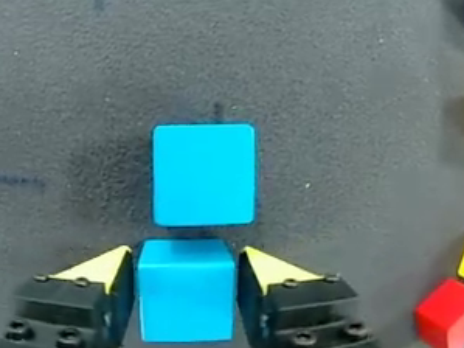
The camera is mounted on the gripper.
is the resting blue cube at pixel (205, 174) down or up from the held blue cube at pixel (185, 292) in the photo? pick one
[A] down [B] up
[B]

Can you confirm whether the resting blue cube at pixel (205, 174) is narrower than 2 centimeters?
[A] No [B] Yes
[A]

